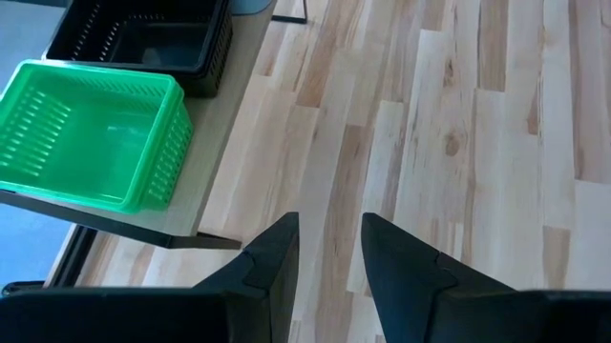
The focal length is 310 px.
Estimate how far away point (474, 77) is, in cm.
47.6
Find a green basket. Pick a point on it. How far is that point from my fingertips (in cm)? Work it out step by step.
Where the fingertips would meet: at (336, 228), depth ≈ 11.0 cm
Green basket: at (96, 128), depth ≈ 32.2 cm
Forward = object depth − fingertip depth = 32.2 − 11.0 = 21.2 cm
Right of the fingertips ≈ -23.2 cm
Down from the fingertips ≈ -6.8 cm
Total distance = √(forward² + right² + down²) = √(21.2² + (-23.2)² + (-6.8)²) = 32.2 cm
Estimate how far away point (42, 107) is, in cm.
28.9
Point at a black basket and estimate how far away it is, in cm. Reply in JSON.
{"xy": [156, 36], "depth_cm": 36.7}
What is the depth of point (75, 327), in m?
0.04
